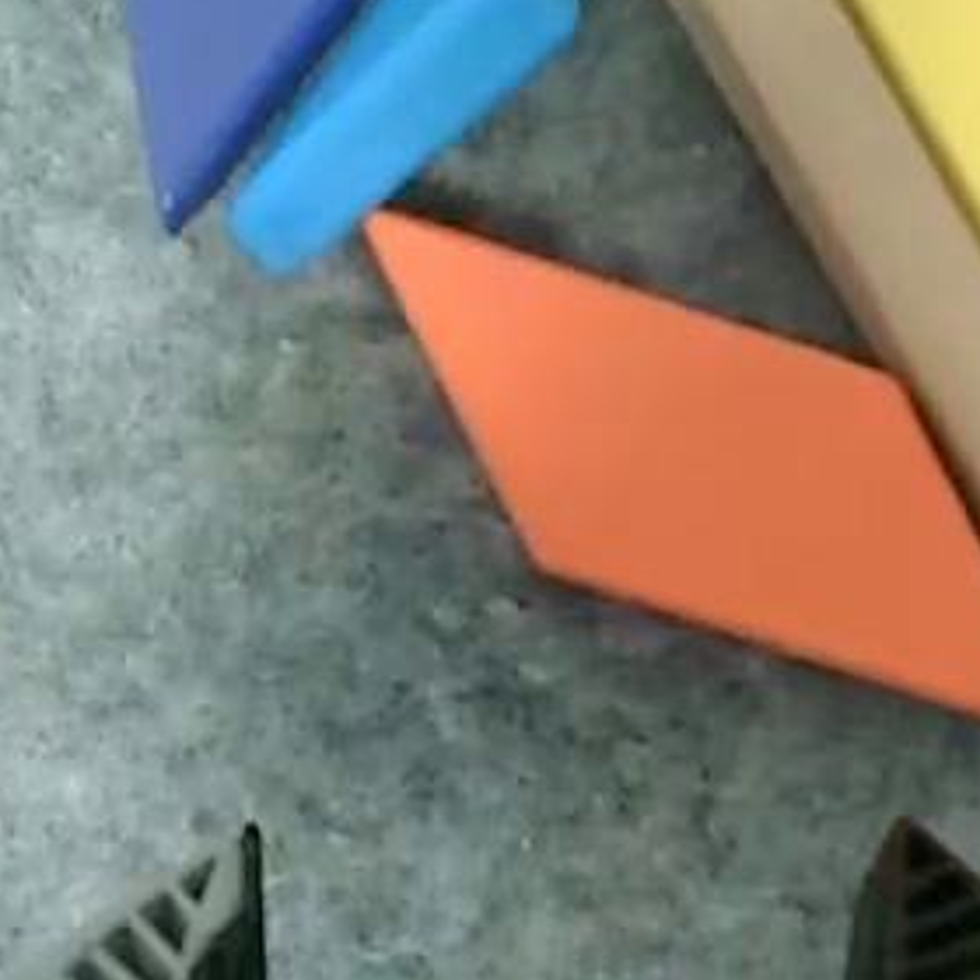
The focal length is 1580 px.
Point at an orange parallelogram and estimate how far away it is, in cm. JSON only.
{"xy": [708, 470], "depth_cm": 13.7}
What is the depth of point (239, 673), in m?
0.149
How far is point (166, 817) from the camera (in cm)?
15.0
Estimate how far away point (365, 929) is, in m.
0.150
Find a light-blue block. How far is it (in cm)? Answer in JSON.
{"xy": [481, 1], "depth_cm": 12.6}
